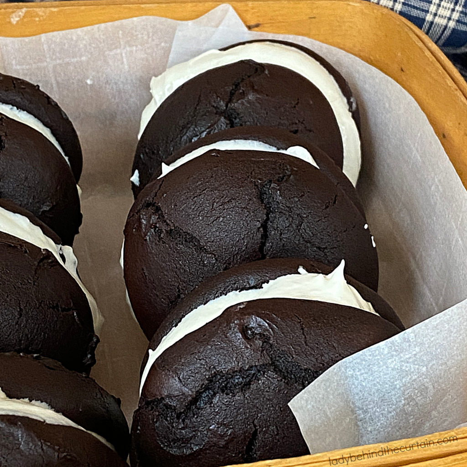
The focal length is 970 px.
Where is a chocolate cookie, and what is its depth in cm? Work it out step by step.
Pixel: (244, 370)
Edge pixels: (130, 454), (375, 293)
Size in the image = √((375 − 130)² + (454 − 293)²) = 293 px
Physical size ≈ 8.3 cm
Distance from the camera = focal length × physical size / size in the image = 970 × 8.3 / 293 = 27.5 cm
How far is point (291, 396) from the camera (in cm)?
27.0
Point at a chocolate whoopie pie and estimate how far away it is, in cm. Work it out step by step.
Pixel: (237, 226)
Edge pixels: (125, 247), (355, 206)
Size in the image = √((355 − 125)² + (247 − 206)²) = 234 px
Physical size ≈ 7.8 cm
Distance from the camera = focal length × physical size / size in the image = 970 × 7.8 / 234 = 32.3 cm
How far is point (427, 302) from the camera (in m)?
0.377
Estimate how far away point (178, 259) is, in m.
0.324
